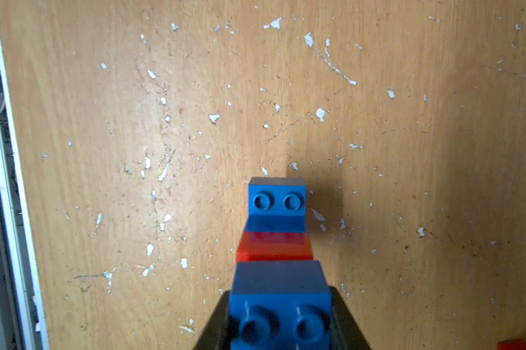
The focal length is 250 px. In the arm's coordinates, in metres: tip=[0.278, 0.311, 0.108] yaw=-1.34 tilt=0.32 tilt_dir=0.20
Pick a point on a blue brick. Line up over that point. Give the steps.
Blue brick: at (280, 301)
Spot straight below the gripper: (273, 303)
Gap right in the image ≈ 0.001 m
Gap up in the image ≈ 0.015 m
Image right, in the arm's axes = (cos(yaw), sin(yaw)) = (cos(-1.34), sin(-1.34)) = (0.229, -0.973)
Image up, in the arm's axes = (-sin(yaw), cos(yaw)) = (0.973, 0.229)
Move = gap right × image right + gap up × image up = 0.001 × (0.229, -0.973) + 0.015 × (0.973, 0.229) = (0.015, 0.002) m
Goal = tip + move = (0.278, 0.311) + (0.015, 0.002) = (0.293, 0.313) m
Distance to move = √(0.015² + 0.002²) = 0.015 m
Already lined up (within 0.02 m)? 0.015 < 0.02, so yes
